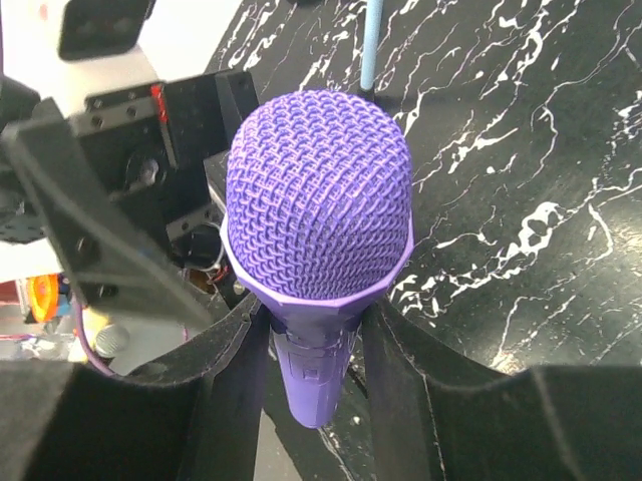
<question>Quick one: depth of the point at (105, 53)? [m] Round it.</question>
<answer>0.20 m.</answer>
<question>If I'm looking through this camera, how far away is the point at (130, 254)? [m] Round it.</question>
<answer>0.18 m.</answer>
<question>I'd like the distance from the camera to the point at (204, 236). [m] Round it.</question>
<answer>0.49 m.</answer>
<question>Depth reading at the point at (253, 314)? [m] Round it.</question>
<answer>0.11 m.</answer>
<question>Guess how far the point at (551, 277) is from the lens. [m] Round it.</question>
<answer>0.30 m.</answer>
<question>Report the depth value at the point at (486, 346). [m] Round it.</question>
<answer>0.32 m.</answer>
